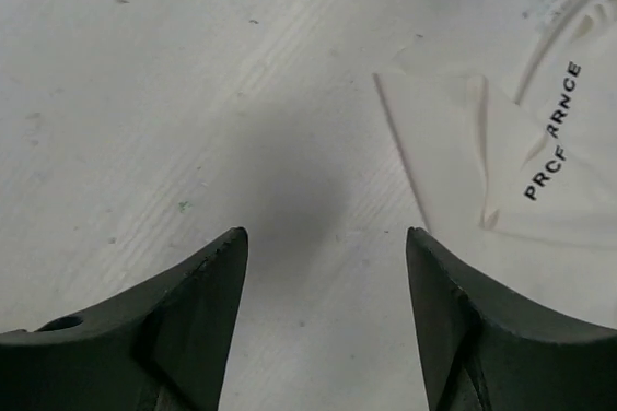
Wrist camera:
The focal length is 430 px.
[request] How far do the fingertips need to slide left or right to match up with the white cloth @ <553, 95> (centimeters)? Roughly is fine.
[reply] Right: 11 cm
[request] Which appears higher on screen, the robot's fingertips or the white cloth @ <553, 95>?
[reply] The white cloth @ <553, 95>
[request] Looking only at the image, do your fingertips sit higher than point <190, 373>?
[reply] Yes
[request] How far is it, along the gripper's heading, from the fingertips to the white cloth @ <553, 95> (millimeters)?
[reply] 83 mm
